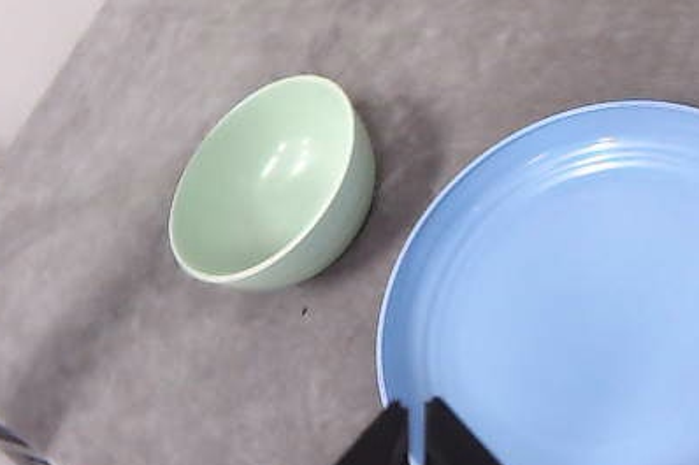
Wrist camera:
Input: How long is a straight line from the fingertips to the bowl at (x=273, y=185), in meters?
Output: 0.420 m
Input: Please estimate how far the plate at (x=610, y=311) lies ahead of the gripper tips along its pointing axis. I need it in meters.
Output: 0.205 m
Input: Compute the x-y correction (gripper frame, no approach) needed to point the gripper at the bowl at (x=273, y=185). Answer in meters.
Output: 0.093 m to the left, 0.087 m down
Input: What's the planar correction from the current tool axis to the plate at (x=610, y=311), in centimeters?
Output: 8.6 cm to the right, 8.3 cm down
